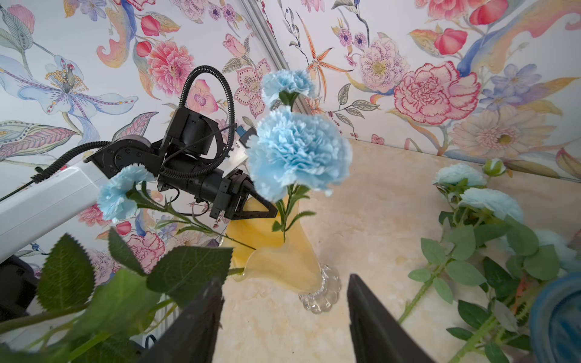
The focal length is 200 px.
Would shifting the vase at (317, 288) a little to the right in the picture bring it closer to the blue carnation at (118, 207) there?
no
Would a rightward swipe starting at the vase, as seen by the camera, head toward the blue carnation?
no
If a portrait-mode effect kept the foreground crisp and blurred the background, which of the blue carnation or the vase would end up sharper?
the blue carnation
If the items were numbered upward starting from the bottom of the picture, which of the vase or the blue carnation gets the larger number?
the blue carnation
